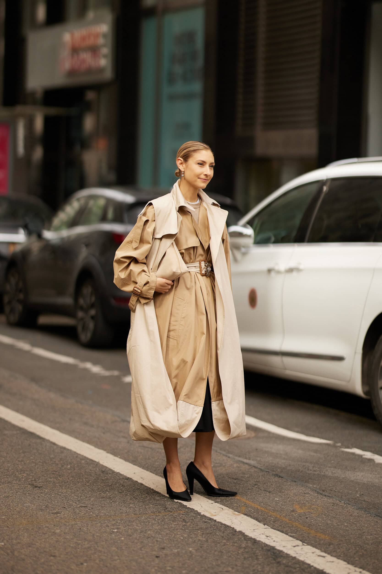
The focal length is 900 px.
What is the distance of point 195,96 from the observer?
1722 centimetres

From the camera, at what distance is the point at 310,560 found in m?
3.68

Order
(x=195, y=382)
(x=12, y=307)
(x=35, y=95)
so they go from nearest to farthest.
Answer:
(x=195, y=382) → (x=12, y=307) → (x=35, y=95)

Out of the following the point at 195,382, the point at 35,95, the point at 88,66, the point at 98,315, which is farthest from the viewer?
the point at 35,95

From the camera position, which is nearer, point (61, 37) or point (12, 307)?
point (12, 307)

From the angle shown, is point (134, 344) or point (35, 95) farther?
point (35, 95)

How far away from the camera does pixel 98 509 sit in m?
4.30

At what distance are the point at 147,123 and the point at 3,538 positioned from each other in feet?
51.2

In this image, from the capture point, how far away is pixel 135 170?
755 inches

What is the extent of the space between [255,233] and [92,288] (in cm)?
251

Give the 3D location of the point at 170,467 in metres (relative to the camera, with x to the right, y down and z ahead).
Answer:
(-0.10, 0.89, 4.45)

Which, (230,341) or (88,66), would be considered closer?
(230,341)

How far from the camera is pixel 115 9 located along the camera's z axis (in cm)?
1942

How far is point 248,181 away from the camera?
1575 cm

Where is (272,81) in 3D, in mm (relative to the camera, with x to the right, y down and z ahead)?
(1369, -3425, 15055)

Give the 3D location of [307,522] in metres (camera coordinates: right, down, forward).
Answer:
(0.54, 1.09, 4.17)

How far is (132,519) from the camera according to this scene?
4.17m

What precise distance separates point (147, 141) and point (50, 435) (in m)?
13.7

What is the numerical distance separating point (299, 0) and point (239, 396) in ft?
36.9

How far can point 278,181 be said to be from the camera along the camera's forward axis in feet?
49.4

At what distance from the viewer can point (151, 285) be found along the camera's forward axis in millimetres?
4344

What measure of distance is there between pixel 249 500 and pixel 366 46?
32.9 feet

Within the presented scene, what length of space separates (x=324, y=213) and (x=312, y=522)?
3.02 meters
